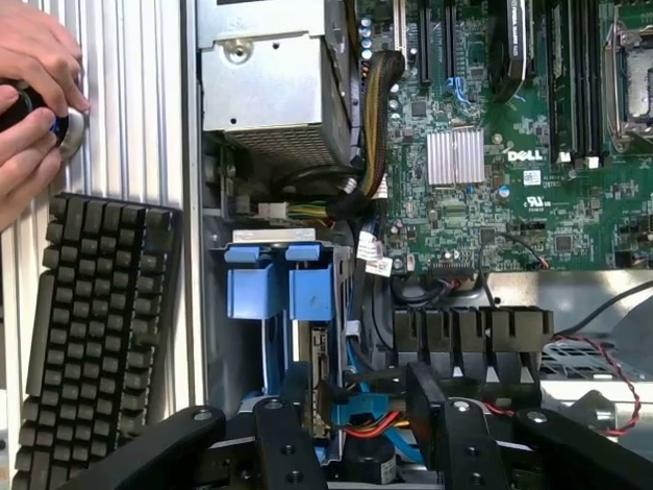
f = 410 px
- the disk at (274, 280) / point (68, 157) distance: 12 in
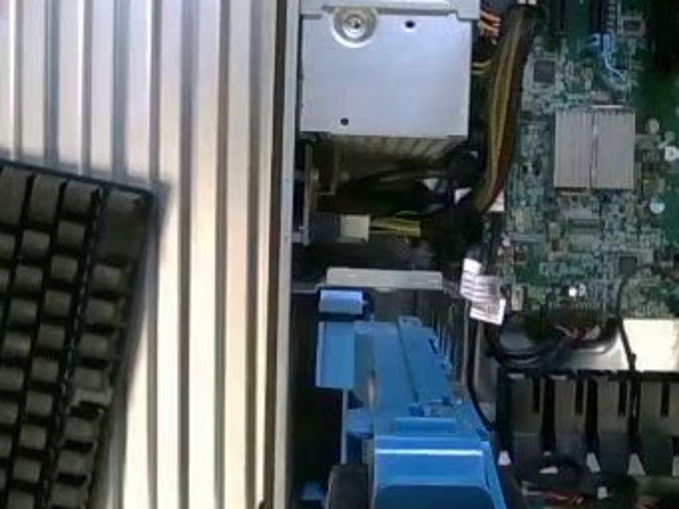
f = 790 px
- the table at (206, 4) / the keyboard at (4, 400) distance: 10 in
